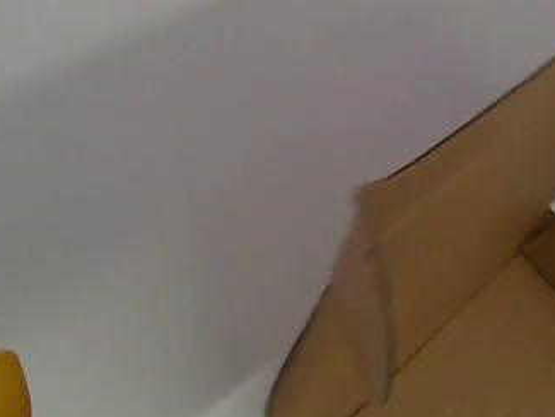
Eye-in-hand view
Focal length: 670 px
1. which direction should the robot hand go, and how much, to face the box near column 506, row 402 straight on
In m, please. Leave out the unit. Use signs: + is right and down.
[0.063, 0.166]
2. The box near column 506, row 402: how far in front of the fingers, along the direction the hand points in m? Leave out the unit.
0.147
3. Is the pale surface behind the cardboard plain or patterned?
Plain, with soft shadows.
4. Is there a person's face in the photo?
No, there isn't.
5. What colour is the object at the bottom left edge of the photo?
It is yellow-orange.
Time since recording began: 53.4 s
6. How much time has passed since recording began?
53.4 s
